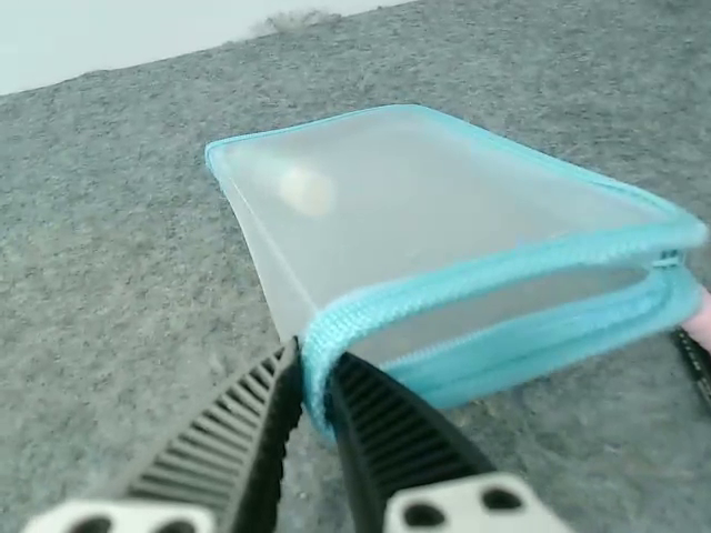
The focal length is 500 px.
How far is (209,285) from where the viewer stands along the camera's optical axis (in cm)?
22.6

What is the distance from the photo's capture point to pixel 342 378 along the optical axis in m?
0.11

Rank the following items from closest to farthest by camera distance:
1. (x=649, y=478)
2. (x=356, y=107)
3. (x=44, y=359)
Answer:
1. (x=649, y=478)
2. (x=44, y=359)
3. (x=356, y=107)

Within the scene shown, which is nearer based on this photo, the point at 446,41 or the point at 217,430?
the point at 217,430

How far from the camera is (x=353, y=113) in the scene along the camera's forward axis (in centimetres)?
29.2

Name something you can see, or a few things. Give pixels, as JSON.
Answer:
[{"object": "pouch", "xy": [444, 245]}]

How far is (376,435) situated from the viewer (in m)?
0.09

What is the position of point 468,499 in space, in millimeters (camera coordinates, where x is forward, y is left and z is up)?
(73, -16, -33)

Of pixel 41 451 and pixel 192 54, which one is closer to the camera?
pixel 41 451

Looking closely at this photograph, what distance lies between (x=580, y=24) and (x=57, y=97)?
33.7 cm

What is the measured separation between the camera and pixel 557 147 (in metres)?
0.25

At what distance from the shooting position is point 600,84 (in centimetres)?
26.5

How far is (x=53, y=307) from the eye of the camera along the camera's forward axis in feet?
0.76

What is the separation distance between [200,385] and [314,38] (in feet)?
0.86

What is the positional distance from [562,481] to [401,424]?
0.326 feet

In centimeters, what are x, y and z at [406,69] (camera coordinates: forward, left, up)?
(31.4, -3.2, 12.5)

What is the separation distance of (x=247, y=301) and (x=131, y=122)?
16.8 centimetres

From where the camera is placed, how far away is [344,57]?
334mm
